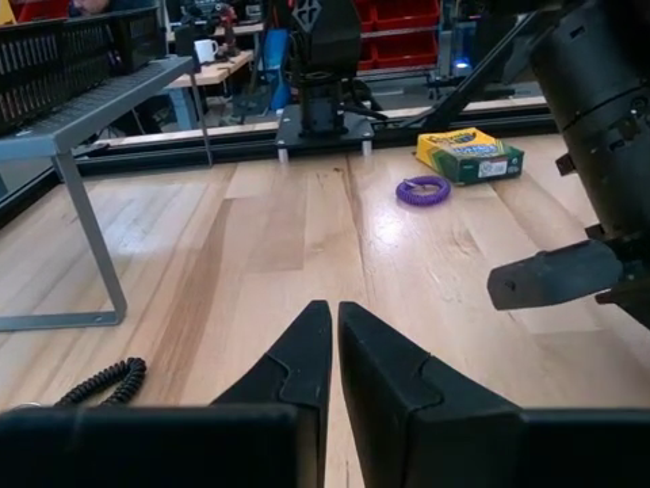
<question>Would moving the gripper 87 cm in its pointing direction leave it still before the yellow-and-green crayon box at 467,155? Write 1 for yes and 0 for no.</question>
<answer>0</answer>
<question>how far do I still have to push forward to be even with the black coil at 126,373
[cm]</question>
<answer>12 cm</answer>
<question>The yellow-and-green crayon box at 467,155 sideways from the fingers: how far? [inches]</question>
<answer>6 in to the right</answer>
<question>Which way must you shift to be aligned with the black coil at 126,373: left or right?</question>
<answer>left</answer>
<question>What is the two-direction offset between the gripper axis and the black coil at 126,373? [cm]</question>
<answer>11 cm to the left; 10 cm down</answer>
